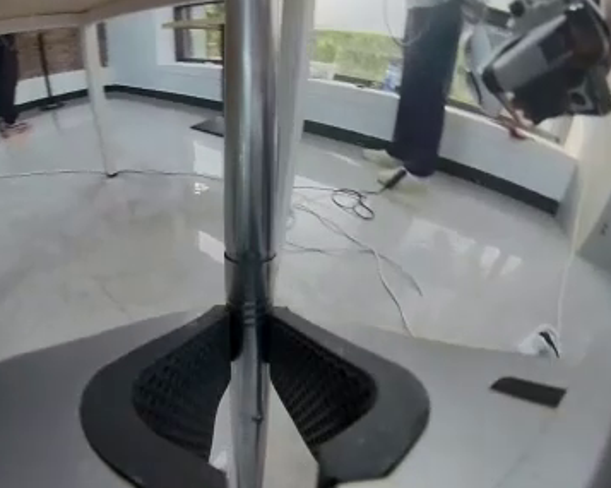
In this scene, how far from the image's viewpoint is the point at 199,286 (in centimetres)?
63.7

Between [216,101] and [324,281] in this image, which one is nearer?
[324,281]

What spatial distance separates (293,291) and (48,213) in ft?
2.978

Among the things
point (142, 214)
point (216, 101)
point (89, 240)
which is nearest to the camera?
point (89, 240)

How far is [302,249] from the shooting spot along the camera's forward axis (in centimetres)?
83.0

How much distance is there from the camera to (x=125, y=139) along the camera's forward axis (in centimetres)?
120.7

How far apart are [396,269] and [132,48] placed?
305.6 cm

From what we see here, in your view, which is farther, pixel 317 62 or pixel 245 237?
pixel 317 62

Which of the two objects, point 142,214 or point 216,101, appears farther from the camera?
point 216,101

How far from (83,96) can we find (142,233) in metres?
2.828

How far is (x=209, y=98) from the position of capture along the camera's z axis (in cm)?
186.0

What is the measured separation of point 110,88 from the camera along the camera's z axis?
2.165 metres

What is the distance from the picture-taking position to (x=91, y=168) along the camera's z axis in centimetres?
90.8

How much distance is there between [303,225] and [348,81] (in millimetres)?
1366

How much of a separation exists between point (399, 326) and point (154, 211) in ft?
2.756

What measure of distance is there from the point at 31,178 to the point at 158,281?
0.938 metres

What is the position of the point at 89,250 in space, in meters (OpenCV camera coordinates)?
(-0.625, 0.049, 0.605)

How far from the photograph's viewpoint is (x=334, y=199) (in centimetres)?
109.1

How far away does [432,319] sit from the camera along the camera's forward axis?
716 mm

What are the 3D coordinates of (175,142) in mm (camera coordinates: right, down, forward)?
(-733, -567, 1268)

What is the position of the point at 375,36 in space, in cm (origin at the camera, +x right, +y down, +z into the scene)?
(56.2, -137.4, 145.4)

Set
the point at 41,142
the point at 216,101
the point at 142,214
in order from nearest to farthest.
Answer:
the point at 142,214, the point at 41,142, the point at 216,101

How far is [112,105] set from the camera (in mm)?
1724
